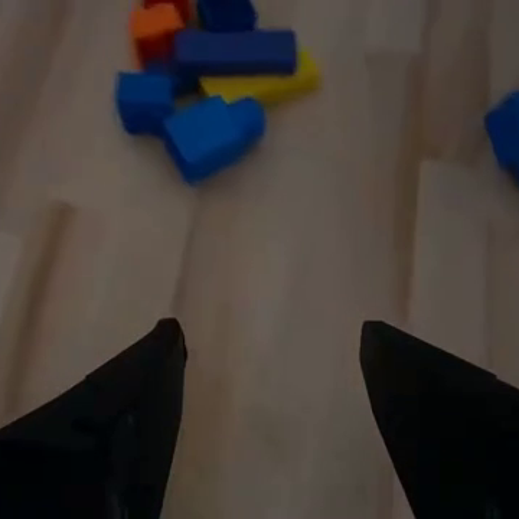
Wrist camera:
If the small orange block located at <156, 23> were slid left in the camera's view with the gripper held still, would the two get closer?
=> no
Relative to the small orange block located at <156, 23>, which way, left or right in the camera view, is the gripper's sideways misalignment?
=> right
